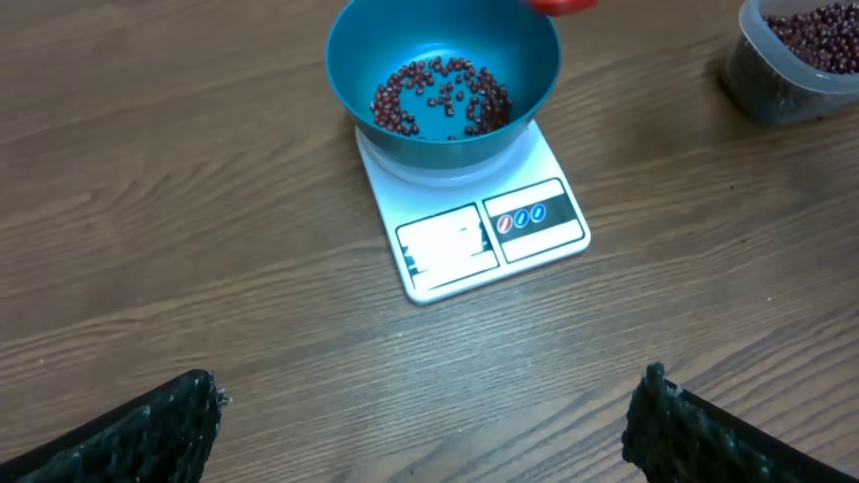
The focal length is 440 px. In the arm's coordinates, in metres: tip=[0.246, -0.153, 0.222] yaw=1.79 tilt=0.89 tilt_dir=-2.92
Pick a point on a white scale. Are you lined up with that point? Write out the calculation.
White scale: pixel (485, 220)
Going straight down, the gripper lands at: (429, 429)
Error right in the image ≈ 0.042 m
Error up in the image ≈ 0.152 m
Image right, in the arm's axes = (cos(yaw), sin(yaw)) = (cos(1.79), sin(1.79)) = (-0.217, 0.976)
Image up, in the arm's axes = (-sin(yaw), cos(yaw)) = (-0.976, -0.217)
Move = error right * image right + error up * image up = 0.042 * (-0.217, 0.976) + 0.152 * (-0.976, -0.217) = (-0.157, 0.008) m
Goal = tip + move = (0.246, -0.153) + (-0.157, 0.008) = (0.089, -0.145) m
Distance to move = sqrt((-0.157)^2 + 0.008^2) = 0.157 m
Lined up (within 0.02 m)? 0.157 >= 0.02, so no
